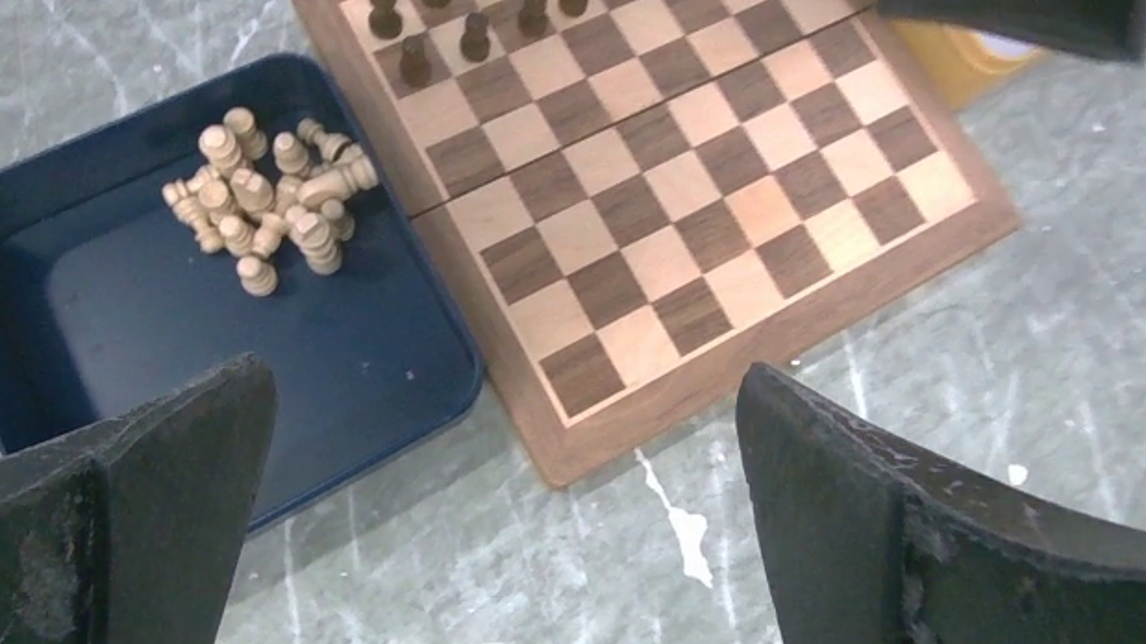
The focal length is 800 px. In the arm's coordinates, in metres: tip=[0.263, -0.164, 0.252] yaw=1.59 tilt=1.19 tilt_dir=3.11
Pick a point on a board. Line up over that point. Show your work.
Board: pixel (691, 178)
Spot straight below the gripper: (461, 464)
Offset right in the picture ≈ 0.111 m
Offset up in the picture ≈ 0.140 m
Picture right, in the arm's axes = (cos(yaw), sin(yaw)) = (cos(1.59), sin(1.59)) = (-0.019, 1.000)
Picture up, in the arm's axes = (-sin(yaw), cos(yaw)) = (-1.000, -0.019)
Move = offset right * picture right + offset up * picture up = 0.111 * (-0.019, 1.000) + 0.140 * (-1.000, -0.019) = (-0.142, 0.108) m
Target = tip + move = (0.263, -0.164) + (-0.142, 0.108) = (0.121, -0.056) m
Distance to move = sqrt((-0.142)^2 + 0.108^2) = 0.178 m
Already lined up (within 0.02 m)? 0.178 >= 0.02, so no
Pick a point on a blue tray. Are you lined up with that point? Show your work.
Blue tray: pixel (93, 308)
Spot straight below the gripper: (461, 464)
Offset right in the picture ≈ -0.178 m
Offset up in the picture ≈ 0.069 m
Picture right, in the arm's axes = (cos(yaw), sin(yaw)) = (cos(1.59), sin(1.59)) = (-0.019, 1.000)
Picture up, in the arm's axes = (-sin(yaw), cos(yaw)) = (-1.000, -0.019)
Move = offset right * picture right + offset up * picture up = -0.178 * (-0.019, 1.000) + 0.069 * (-1.000, -0.019) = (-0.066, -0.179) m
Target = tip + move = (0.263, -0.164) + (-0.066, -0.179) = (0.197, -0.343) m
Distance to move = sqrt((-0.066)^2 + (-0.179)^2) = 0.191 m
Lined up (within 0.02 m)? 0.191 >= 0.02, so no
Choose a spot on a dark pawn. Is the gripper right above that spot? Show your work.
Dark pawn: pixel (387, 21)
Spot straight below the gripper: (461, 464)
Offset right in the picture ≈ -0.045 m
Offset up in the picture ≈ 0.214 m
Picture right, in the arm's axes = (cos(yaw), sin(yaw)) = (cos(1.59), sin(1.59)) = (-0.019, 1.000)
Picture up, in the arm's axes = (-sin(yaw), cos(yaw)) = (-1.000, -0.019)
Move = offset right * picture right + offset up * picture up = -0.045 * (-0.019, 1.000) + 0.214 * (-1.000, -0.019) = (-0.213, -0.049) m
Target = tip + move = (0.263, -0.164) + (-0.213, -0.049) = (0.050, -0.213) m
Distance to move = sqrt((-0.213)^2 + (-0.049)^2) = 0.219 m
Lined up (within 0.02 m)? 0.219 >= 0.02, so no
